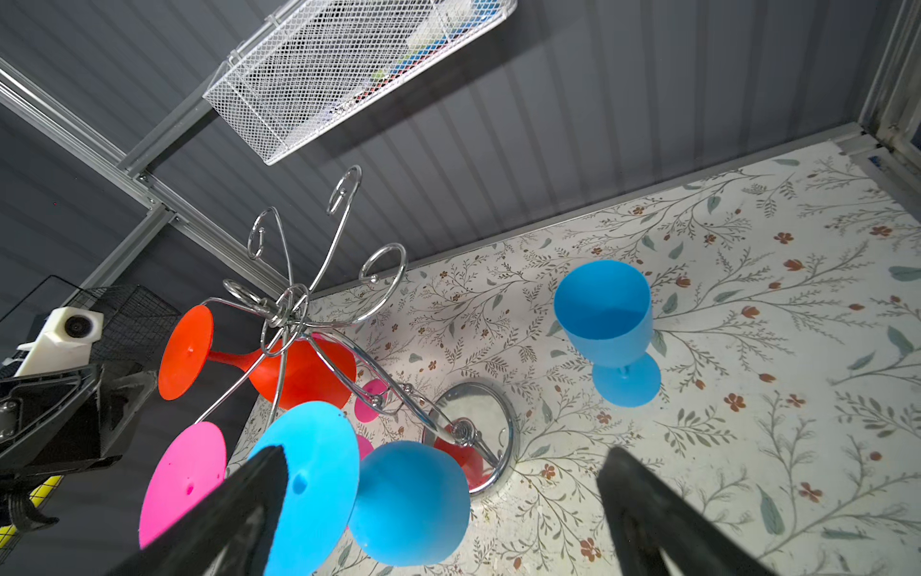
The left/right displacement of the rack at pixel (x=343, y=51) relative to the tool tip is 11 cm left.
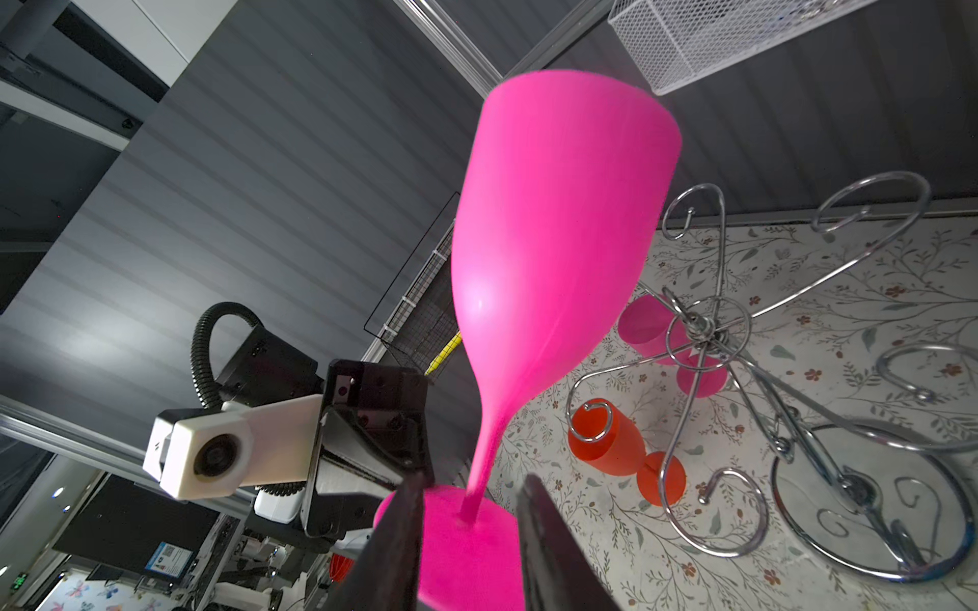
The left/right displacement of the rack at pixel (x=704, y=329) relative to the tool tip is 17 cm right.
